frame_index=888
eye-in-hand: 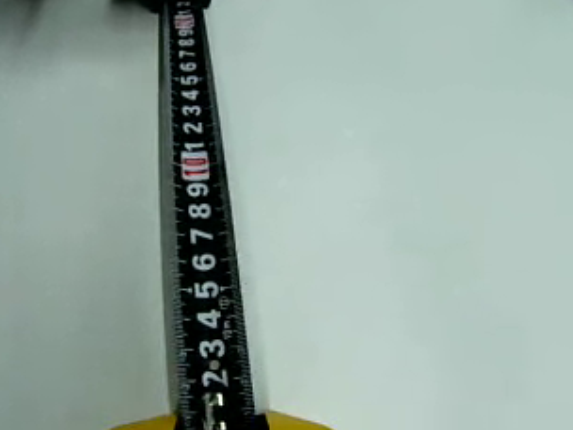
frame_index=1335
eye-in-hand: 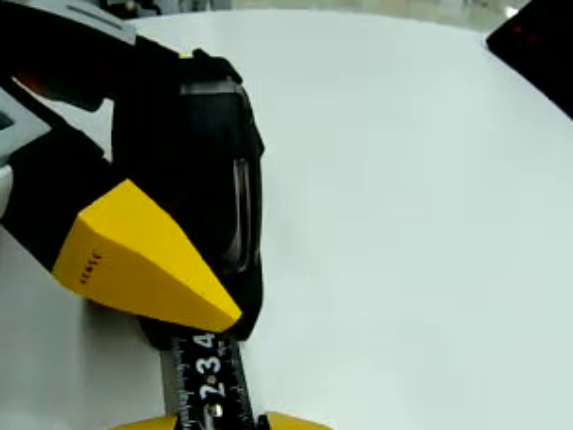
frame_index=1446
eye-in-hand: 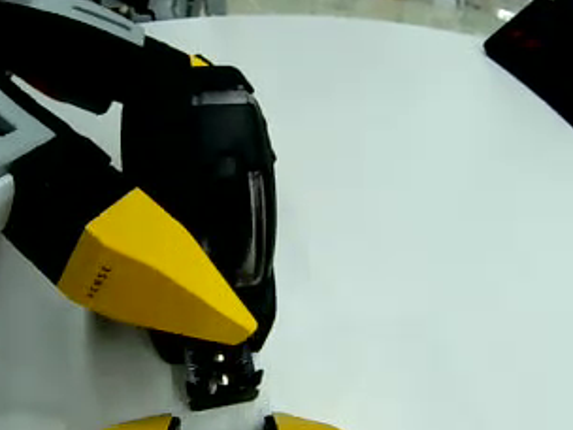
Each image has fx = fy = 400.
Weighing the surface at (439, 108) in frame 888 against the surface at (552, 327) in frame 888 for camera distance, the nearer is the surface at (552, 327) in frame 888.
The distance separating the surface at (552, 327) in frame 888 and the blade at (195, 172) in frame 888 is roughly 7 in.
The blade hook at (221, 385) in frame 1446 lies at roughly 5 in from the camera.
